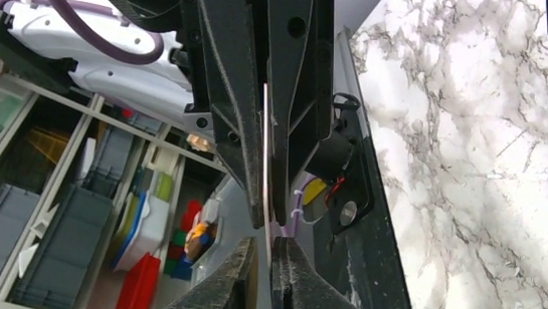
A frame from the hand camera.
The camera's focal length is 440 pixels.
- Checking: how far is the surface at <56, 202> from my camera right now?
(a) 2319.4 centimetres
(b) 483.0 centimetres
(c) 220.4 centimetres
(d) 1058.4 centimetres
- c
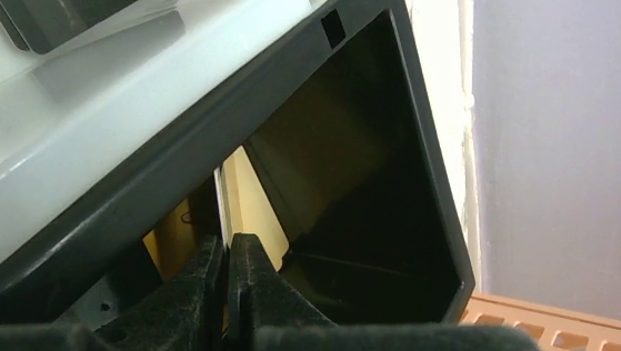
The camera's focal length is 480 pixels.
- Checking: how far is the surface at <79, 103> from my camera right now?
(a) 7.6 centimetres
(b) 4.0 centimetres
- a
